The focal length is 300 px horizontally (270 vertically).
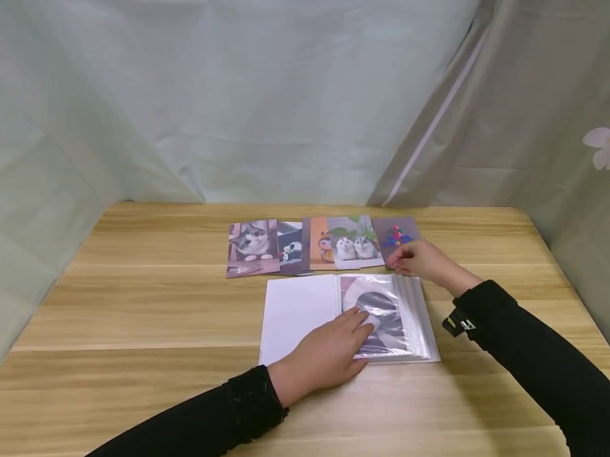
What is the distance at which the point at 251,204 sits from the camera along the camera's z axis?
73.8 centimetres

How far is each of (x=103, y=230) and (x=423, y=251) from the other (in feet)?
2.202

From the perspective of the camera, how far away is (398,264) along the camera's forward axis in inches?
20.92

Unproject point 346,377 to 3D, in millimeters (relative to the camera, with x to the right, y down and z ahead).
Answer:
(58, 232, 415)

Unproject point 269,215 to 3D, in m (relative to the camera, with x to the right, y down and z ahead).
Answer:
(-0.080, -0.032, 0.705)

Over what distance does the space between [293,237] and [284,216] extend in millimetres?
70

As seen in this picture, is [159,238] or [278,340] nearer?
[278,340]

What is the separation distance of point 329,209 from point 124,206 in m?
0.473

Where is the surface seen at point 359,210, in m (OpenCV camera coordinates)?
(0.132, -0.048, 0.712)

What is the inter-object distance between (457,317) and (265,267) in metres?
0.361

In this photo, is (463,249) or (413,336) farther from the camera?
(463,249)

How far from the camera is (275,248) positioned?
0.642 meters

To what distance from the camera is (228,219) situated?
0.700m

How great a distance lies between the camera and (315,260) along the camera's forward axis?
618mm

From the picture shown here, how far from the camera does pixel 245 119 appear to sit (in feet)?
1.818

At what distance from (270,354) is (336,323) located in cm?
12.9

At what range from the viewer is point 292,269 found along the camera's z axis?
0.602 m

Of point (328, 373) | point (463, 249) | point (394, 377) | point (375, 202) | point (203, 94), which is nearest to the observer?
point (328, 373)

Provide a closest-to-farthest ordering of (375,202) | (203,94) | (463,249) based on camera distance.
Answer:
(203,94) → (463,249) → (375,202)

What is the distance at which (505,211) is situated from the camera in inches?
27.54

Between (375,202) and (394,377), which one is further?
(375,202)

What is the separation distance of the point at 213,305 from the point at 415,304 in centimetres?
36.8

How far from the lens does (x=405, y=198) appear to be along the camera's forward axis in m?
0.697
